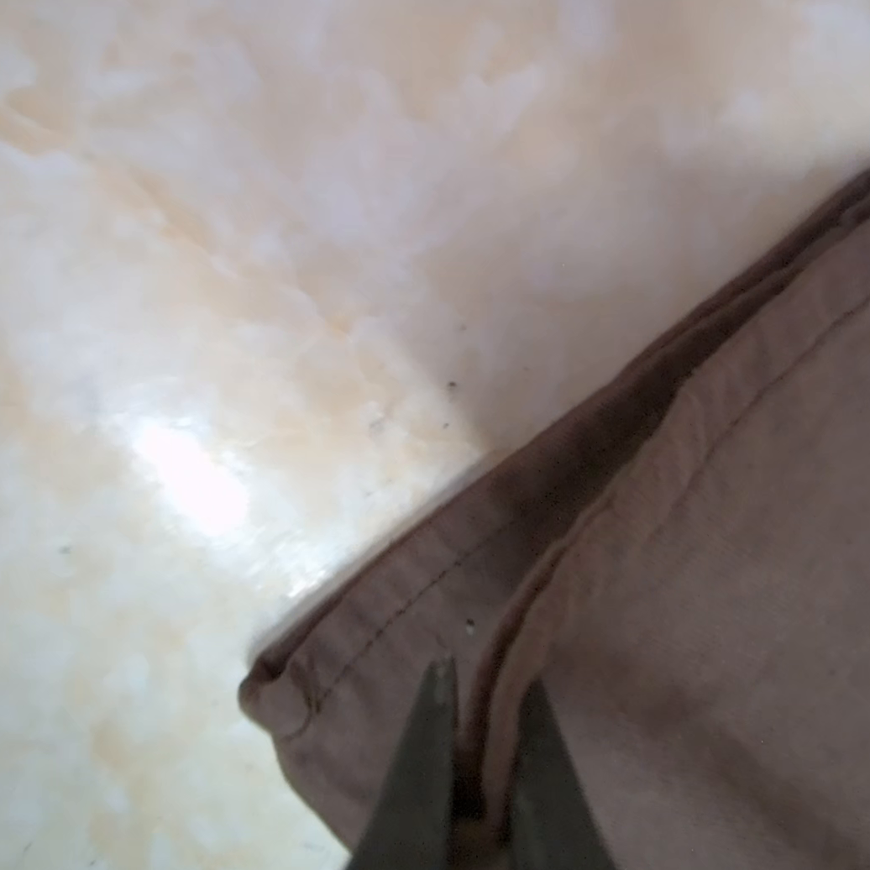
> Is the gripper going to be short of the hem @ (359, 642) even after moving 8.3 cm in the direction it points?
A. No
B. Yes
A. No
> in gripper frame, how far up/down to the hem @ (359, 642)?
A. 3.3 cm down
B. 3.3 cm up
A. 3.3 cm down
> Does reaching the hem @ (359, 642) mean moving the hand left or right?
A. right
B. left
B. left
